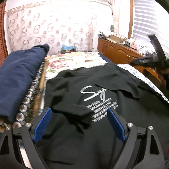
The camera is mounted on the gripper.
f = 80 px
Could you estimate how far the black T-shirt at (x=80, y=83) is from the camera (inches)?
Around 11.0 in.
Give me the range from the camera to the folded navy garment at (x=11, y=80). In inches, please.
Around 5.0 in.
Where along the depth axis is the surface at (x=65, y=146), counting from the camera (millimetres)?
Around 120 mm.
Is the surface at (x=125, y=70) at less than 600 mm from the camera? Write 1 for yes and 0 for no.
1
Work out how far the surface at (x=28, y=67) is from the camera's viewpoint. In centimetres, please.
Around 17.2 cm.
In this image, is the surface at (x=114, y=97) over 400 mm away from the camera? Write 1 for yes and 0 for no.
0
